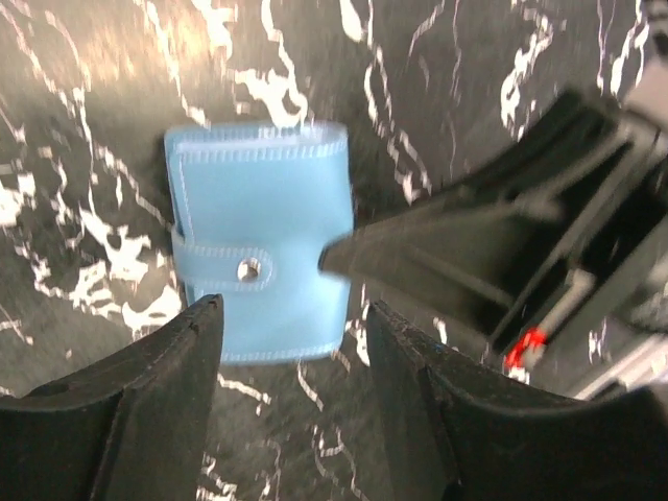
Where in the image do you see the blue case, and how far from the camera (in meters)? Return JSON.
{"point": [259, 252], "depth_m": 0.187}
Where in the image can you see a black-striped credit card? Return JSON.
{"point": null}
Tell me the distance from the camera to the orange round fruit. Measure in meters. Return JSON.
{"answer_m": null}
